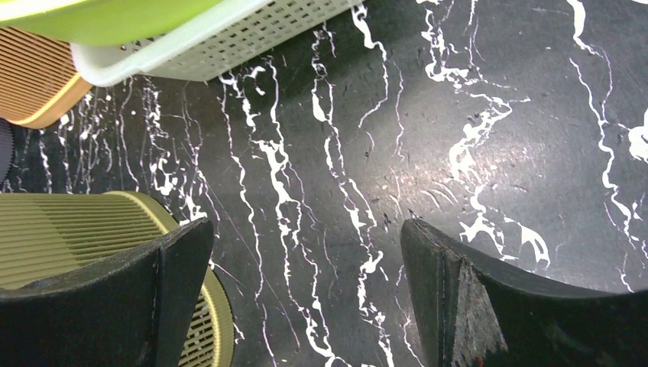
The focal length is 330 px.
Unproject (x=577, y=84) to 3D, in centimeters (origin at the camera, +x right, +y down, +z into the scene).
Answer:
(17.2, -7.0, 22.3)

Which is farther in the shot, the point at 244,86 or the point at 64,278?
the point at 244,86

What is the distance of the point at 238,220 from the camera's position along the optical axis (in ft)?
1.019

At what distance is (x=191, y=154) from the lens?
0.338m

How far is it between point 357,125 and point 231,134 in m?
0.126

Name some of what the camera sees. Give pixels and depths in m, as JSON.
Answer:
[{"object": "olive basket", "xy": [69, 229], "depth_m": 0.251}, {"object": "tabletop", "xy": [367, 153], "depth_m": 0.272}]

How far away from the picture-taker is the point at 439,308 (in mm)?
102

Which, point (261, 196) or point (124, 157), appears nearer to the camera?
point (261, 196)

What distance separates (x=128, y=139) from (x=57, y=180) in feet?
0.421

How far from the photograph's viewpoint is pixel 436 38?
10.22 inches

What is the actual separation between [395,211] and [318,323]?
0.113 m

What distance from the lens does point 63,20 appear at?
0.180 m

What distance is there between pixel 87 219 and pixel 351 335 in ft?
0.777

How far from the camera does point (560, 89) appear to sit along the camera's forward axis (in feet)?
0.742

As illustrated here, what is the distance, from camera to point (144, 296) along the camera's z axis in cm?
9.0

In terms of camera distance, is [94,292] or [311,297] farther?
[311,297]

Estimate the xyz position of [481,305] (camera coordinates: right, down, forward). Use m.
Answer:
(0.037, 0.028, 0.077)

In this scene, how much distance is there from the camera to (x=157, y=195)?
1.146 ft
